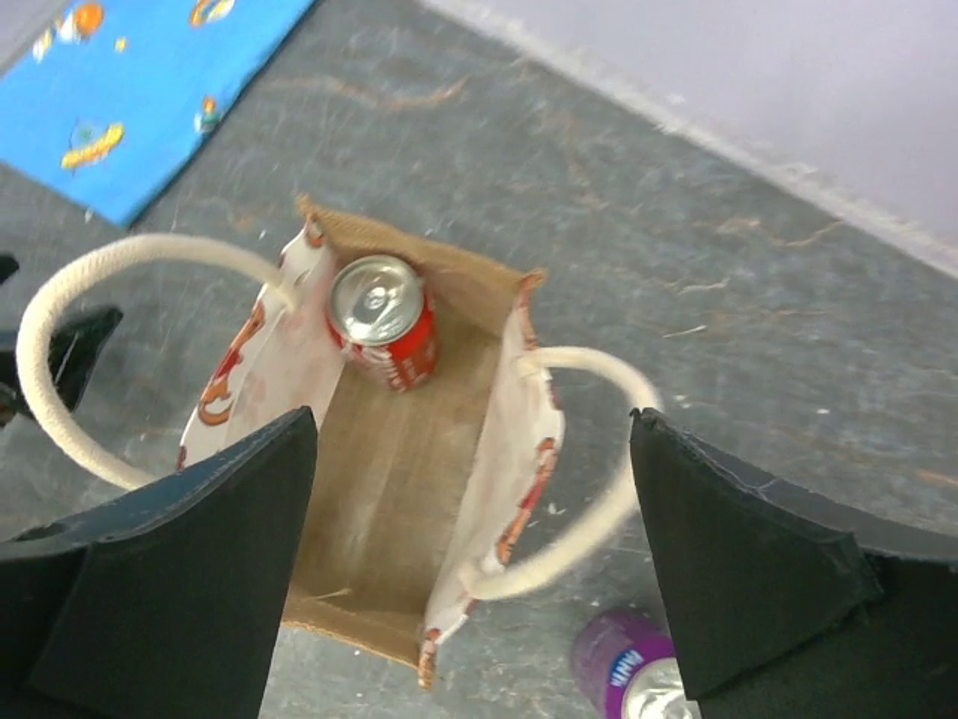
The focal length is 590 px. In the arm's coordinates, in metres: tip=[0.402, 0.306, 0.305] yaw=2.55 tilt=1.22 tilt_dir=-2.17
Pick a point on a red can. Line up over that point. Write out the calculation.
Red can: pixel (382, 322)
Going straight down, the gripper lands at: (464, 510)
Error right in the image ≈ -0.048 m
Error up in the image ≈ 0.094 m
Image right, in the arm's axes = (cos(yaw), sin(yaw)) = (cos(2.55), sin(2.55)) = (-0.830, 0.558)
Image up, in the arm's axes = (-sin(yaw), cos(yaw)) = (-0.558, -0.830)
Move = error right * image right + error up * image up = -0.048 * (-0.830, 0.558) + 0.094 * (-0.558, -0.830) = (-0.013, -0.105) m
New position = tip + move = (0.402, 0.306) + (-0.013, -0.105) = (0.389, 0.201) m
Length of the move = sqrt((-0.013)^2 + (-0.105)^2) = 0.106 m
Lined up before moving (within 0.02 m)? 0.106 >= 0.02, so no
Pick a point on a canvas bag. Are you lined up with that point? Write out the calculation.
Canvas bag: pixel (464, 270)
Going straight down, the gripper lands at: (464, 510)
Error right in the image ≈ -0.002 m
Error up in the image ≈ 0.118 m
Image right, in the arm's axes = (cos(yaw), sin(yaw)) = (cos(2.55), sin(2.55)) = (-0.830, 0.558)
Image up, in the arm's axes = (-sin(yaw), cos(yaw)) = (-0.558, -0.830)
Move = error right * image right + error up * image up = -0.002 * (-0.830, 0.558) + 0.118 * (-0.558, -0.830) = (-0.064, -0.099) m
New position = tip + move = (0.402, 0.306) + (-0.064, -0.099) = (0.338, 0.207) m
Length of the move = sqrt((-0.064)^2 + (-0.099)^2) = 0.118 m
Lined up (within 0.02 m)? 0.118 >= 0.02, so no
